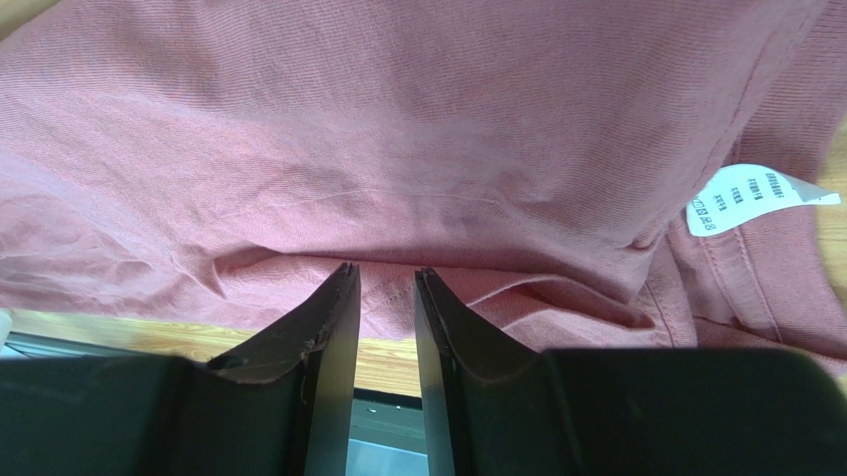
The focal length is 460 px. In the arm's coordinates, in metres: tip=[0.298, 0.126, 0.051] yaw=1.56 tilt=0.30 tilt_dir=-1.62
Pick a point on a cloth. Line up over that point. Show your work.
Cloth: pixel (363, 123)
Going straight down, the gripper lands at: (396, 237)
Gap right in the picture: about -0.009 m
Gap up in the picture: about 0.048 m
Picture right, in the arm's axes = (cos(yaw), sin(yaw)) = (cos(1.56), sin(1.56)) = (0.011, 1.000)
Picture up, in the arm's axes = (-sin(yaw), cos(yaw)) = (-1.000, 0.011)
Move = gap right * picture right + gap up * picture up = -0.009 * (0.011, 1.000) + 0.048 * (-1.000, 0.011) = (-0.048, -0.008) m
New position = tip + move = (0.298, 0.126) + (-0.048, -0.008) = (0.250, 0.118) m
Distance to move = sqrt((-0.048)^2 + (-0.008)^2) = 0.049 m
Already lined up (within 0.02 m)? 0.049 >= 0.02, so no
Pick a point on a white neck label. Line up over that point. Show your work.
White neck label: pixel (755, 198)
Going straight down, the gripper lands at: (396, 237)
Gap right in the picture: about 0.097 m
Gap up in the picture: about 0.034 m
Picture right, in the arm's axes = (cos(yaw), sin(yaw)) = (cos(1.56), sin(1.56)) = (0.011, 1.000)
Picture up, in the arm's axes = (-sin(yaw), cos(yaw)) = (-1.000, 0.011)
Move = gap right * picture right + gap up * picture up = 0.097 * (0.011, 1.000) + 0.034 * (-1.000, 0.011) = (-0.033, 0.097) m
New position = tip + move = (0.298, 0.126) + (-0.033, 0.097) = (0.265, 0.223) m
Distance to move = sqrt((-0.033)^2 + 0.097^2) = 0.102 m
Already lined up (within 0.02 m)? 0.102 >= 0.02, so no
